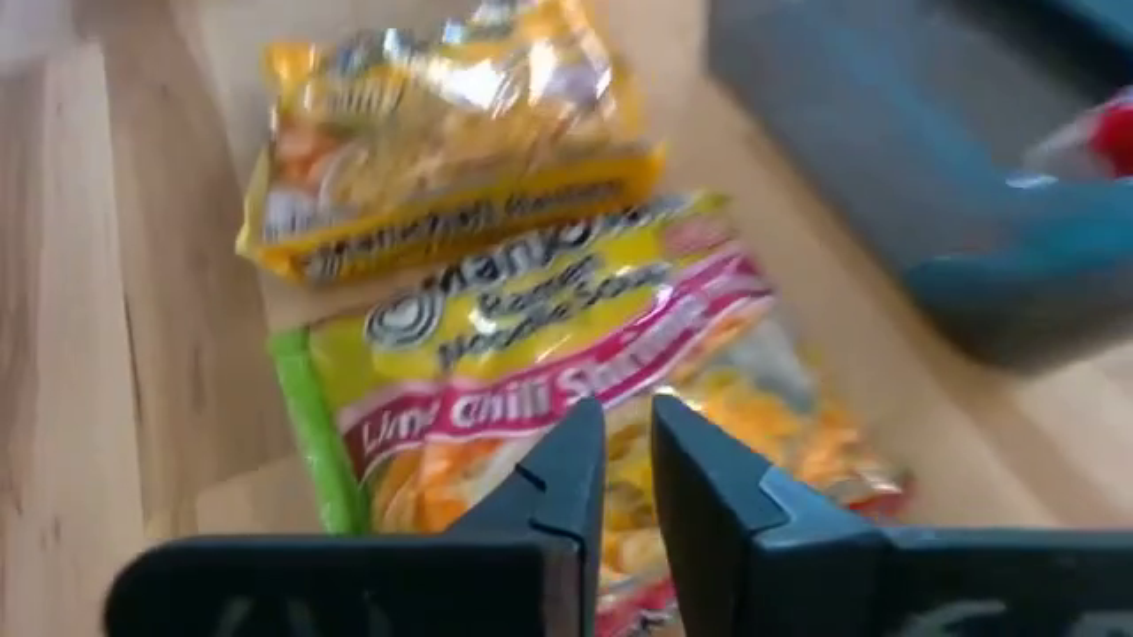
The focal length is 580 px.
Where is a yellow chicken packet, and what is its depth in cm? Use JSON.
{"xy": [454, 142], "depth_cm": 17.1}
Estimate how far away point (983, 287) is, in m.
0.157
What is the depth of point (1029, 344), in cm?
15.8
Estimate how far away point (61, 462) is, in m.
0.167
